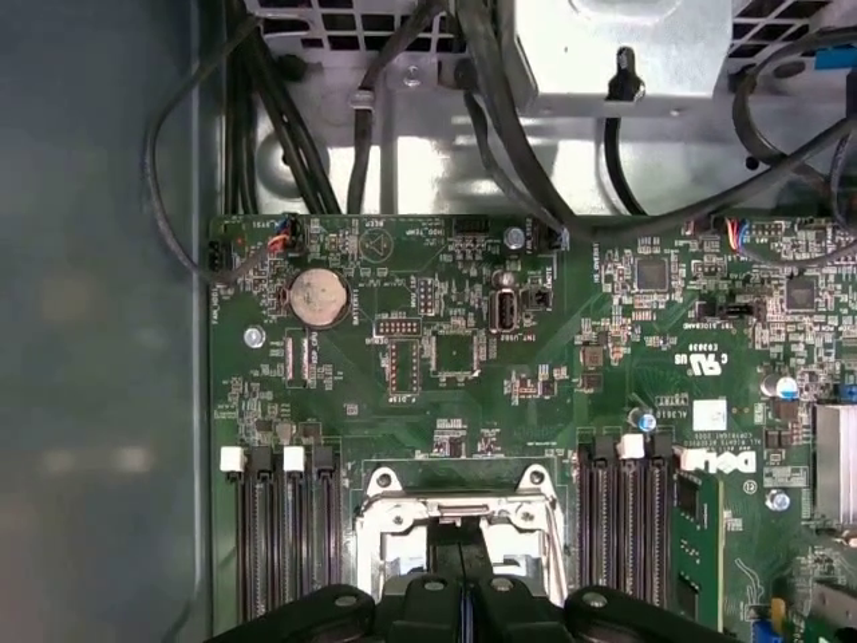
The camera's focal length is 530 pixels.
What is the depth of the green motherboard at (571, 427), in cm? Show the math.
Physical span ≈ 22.6 cm
Edges: (212, 420), (815, 432)
Span in pixels = √((815 - 212)² + (432 - 420)²) = 603 px
Distance = focal length · physical span / span in pixels = 530 · 22.6 / 603 = 19.9 cm
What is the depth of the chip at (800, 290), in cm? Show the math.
Physical span ≈ 1.3 cm
Edges: (800, 276), (800, 310)
Span in pixels = 310 - 276 = 34 px
Distance = focal length · physical span / span in pixels = 530 · 1.3 / 34 = 20.3 cm
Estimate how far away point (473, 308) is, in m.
0.195
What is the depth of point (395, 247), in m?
0.194
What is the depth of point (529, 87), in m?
0.116
